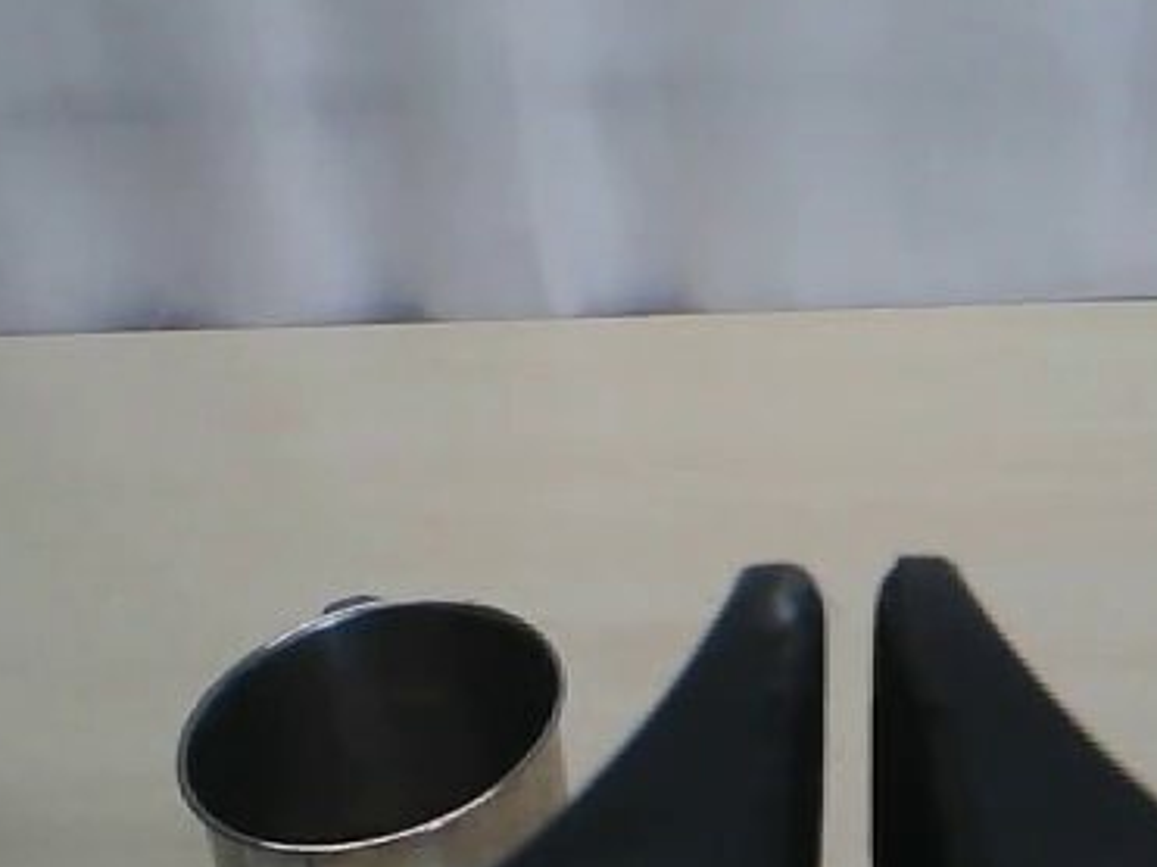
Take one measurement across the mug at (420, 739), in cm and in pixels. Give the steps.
Real size: about 8.3 cm
Edges: (215, 853), (559, 662)
Size in the image = sqrt((559 - 215)^2 + (853 - 662)^2) = 393 px
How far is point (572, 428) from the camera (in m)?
0.651
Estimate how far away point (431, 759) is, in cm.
40.2
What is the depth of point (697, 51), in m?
0.699
